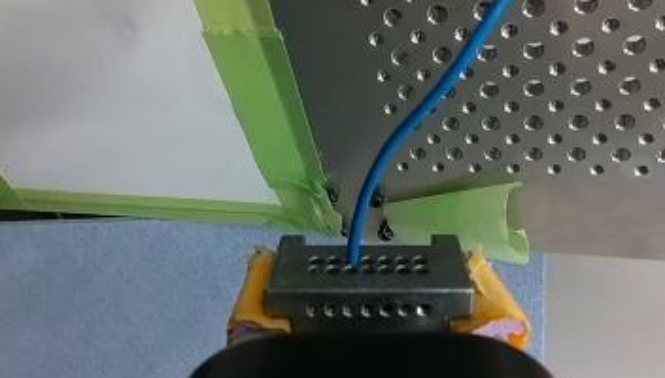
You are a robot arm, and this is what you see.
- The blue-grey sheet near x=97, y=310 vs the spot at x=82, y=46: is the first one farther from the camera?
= yes
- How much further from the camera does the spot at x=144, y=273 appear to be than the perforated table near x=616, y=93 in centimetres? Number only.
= 23.0
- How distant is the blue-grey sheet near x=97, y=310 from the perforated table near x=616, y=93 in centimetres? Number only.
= 45.3
